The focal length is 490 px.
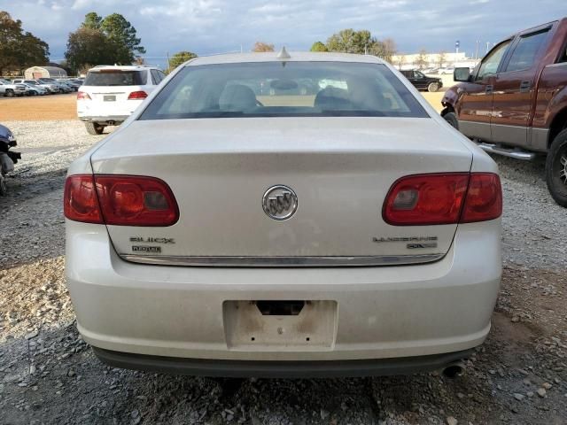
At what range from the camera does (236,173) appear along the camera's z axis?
1801mm

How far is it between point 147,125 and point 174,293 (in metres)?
0.93

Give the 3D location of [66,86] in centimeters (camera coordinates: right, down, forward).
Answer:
(-2692, -1563, 6112)

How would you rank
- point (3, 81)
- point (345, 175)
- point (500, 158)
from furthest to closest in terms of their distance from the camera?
point (3, 81)
point (500, 158)
point (345, 175)

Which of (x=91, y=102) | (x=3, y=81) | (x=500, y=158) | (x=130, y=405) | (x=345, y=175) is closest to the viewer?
(x=345, y=175)

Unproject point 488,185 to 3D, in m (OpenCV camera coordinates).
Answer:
(0.80, -0.11, 1.92)

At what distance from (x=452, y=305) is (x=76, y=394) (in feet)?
6.01

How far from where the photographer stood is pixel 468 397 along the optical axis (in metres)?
2.39

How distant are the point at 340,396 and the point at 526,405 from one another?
2.85 ft

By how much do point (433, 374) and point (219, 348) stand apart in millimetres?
1295

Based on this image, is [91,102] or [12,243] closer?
[12,243]

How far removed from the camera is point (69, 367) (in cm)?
265

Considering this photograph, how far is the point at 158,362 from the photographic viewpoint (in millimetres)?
1948

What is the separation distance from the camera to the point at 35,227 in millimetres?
5039

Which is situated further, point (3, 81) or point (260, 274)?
point (3, 81)

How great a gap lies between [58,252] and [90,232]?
2680 millimetres

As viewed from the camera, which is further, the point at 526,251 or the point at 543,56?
the point at 543,56

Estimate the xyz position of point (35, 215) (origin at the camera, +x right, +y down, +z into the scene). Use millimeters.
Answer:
(-2744, 34, 5473)

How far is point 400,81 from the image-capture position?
2859 millimetres

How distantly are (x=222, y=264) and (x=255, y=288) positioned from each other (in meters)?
0.16

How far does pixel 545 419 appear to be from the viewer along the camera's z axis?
7.30 ft

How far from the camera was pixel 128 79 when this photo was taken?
12.5 meters

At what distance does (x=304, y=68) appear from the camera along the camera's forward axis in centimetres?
300
